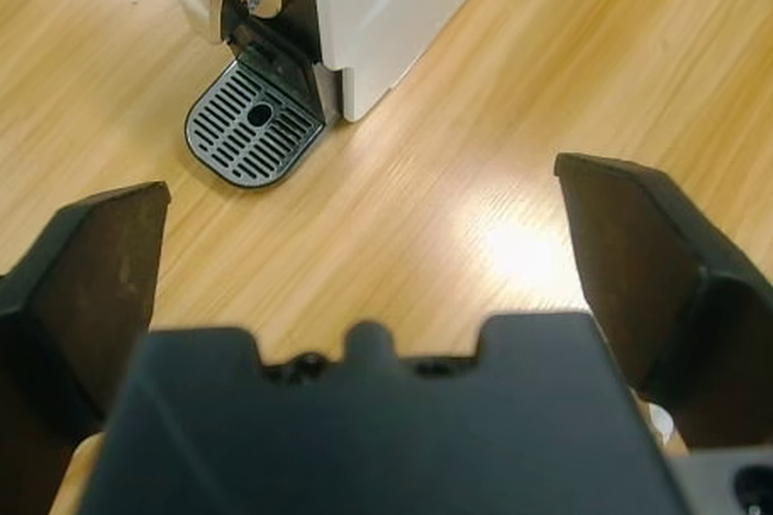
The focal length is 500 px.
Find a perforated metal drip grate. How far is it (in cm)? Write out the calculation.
Position in the image: (248, 129)
Opposite edges: (203, 96), (293, 165)
Size in pixels = sqrt((293 - 203)^2 + (165 - 96)^2) = 113 px
True size: about 8.3 cm
Distance from the camera = focal length * true size / size in pixels = 500 * 8.3 / 113 = 36.7 cm
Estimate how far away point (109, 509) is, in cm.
4.4
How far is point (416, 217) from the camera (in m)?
0.374
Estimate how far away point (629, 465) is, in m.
0.045
